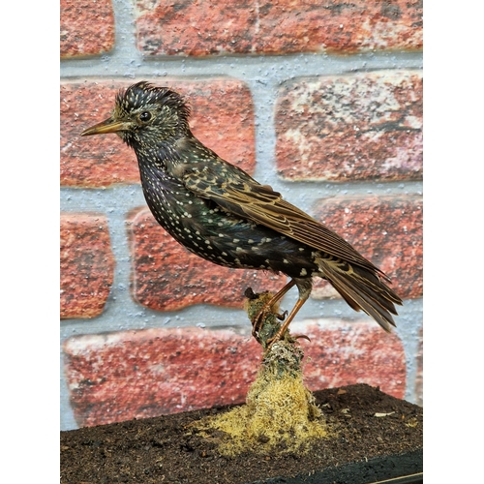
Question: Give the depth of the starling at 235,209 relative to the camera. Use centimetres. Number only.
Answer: 60.4

